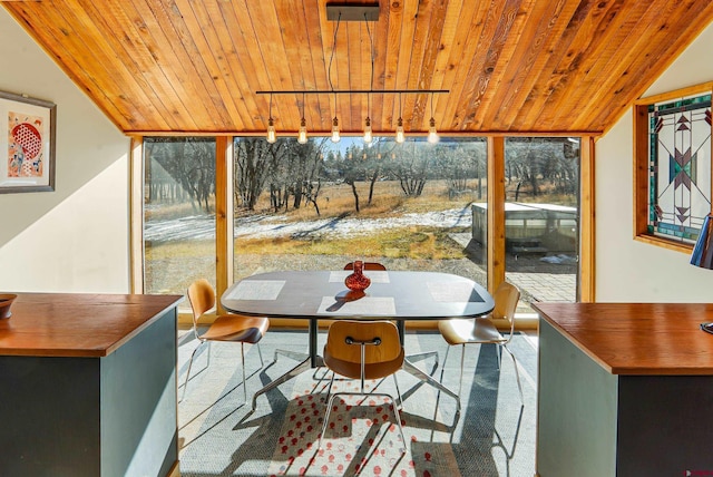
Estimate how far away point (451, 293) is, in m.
3.057
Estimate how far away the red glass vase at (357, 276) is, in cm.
304.9
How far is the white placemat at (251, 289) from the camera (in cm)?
308.8
